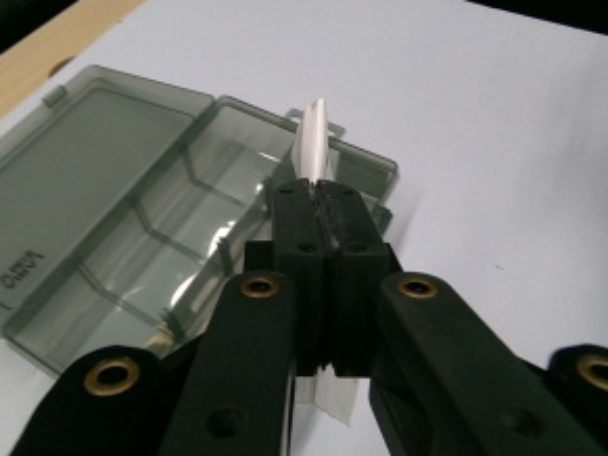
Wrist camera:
- Please tell me the depth of the spot at pixel x=84, y=32 as seen from the camera.
- approximately 0.435 metres
- Depth estimate for the spot at pixel x=9, y=80, please.
- approximately 0.397 metres
- whats closer to the camera the spot at pixel x=464, y=26 or the spot at pixel x=329, y=421
- the spot at pixel x=329, y=421
